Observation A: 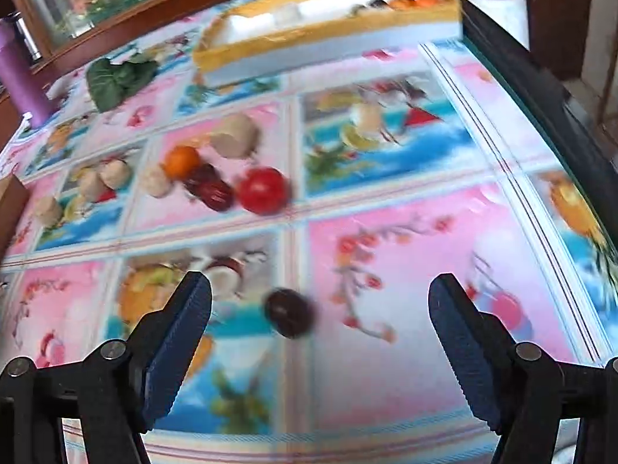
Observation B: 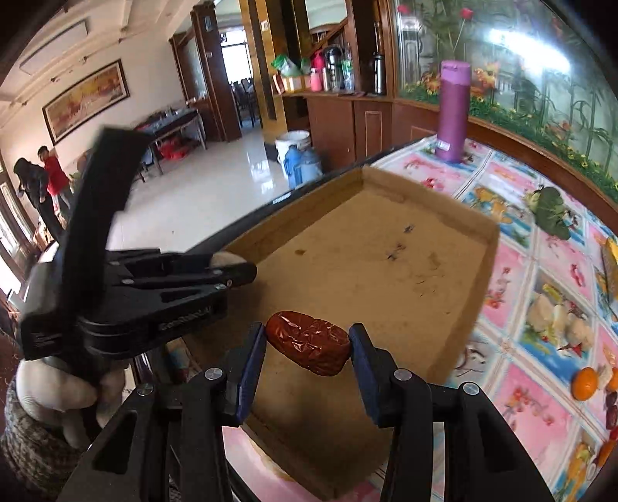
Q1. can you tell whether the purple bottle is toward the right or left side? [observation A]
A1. left

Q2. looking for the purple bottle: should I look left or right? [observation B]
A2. right

